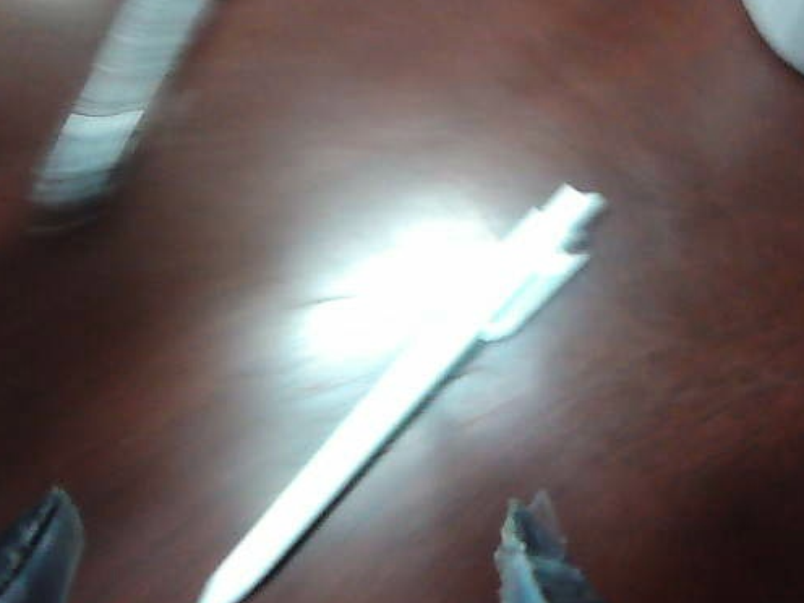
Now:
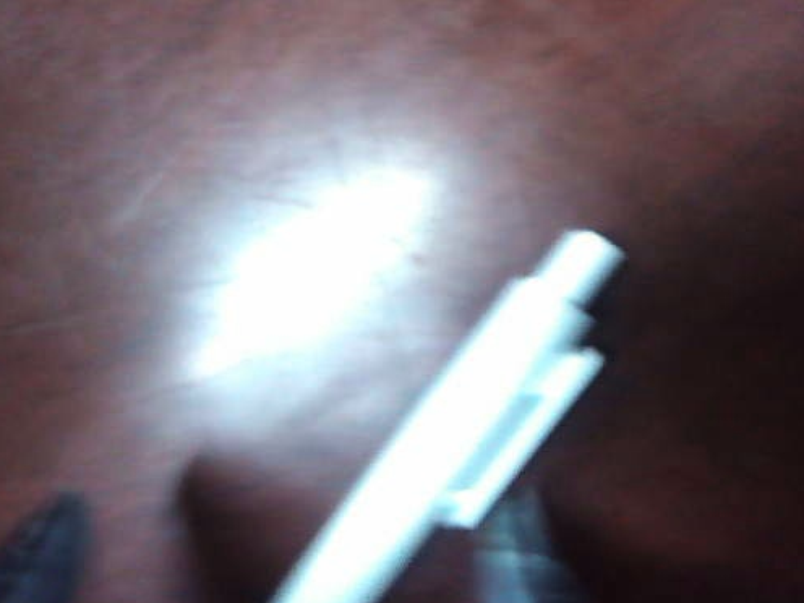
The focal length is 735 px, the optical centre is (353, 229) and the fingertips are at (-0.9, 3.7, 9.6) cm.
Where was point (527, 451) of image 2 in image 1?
[533, 306]
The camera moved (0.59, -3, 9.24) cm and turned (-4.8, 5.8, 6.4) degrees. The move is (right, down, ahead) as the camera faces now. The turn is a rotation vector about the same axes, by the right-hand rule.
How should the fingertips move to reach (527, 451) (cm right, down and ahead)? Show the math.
Match in image 1: (533, 306)
Lens distortion: small
Without the rotation = (533, 306) rotated by (4.8, -5.8, -6.4) degrees = (459, 227)
Parallax in y = 227 − 451 = -224 px
Pixels from centre = 227 − 229 = -2 px
Depth = (focal length × move down − pixels from centre × move ahead) ÷ parallax = (735 × (-3) − (-2) × 9.24) ÷ (-224) = (-2205 − (-18.48)) ÷ (-224) = -2186.52 ÷ (-224) = 9.8 cm
Right of the camera = (x − centre x) × depth ÷ focal length = (527 − 353) × 9.8 ÷ 735 = 2.3 cm
Down from the camera = (y − centre y) × depth ÷ focal length = (451 − 229) × 9.8 ÷ 735 = 3.0 cm
Offset = (right, down, depth) − fingertips = (2.3, 3.0, 9.8) − (-0.9, 3.7, 9.6) = (3.2, -0.7, 0.2) cm
Would the fingertips close on that exact spot? maybe
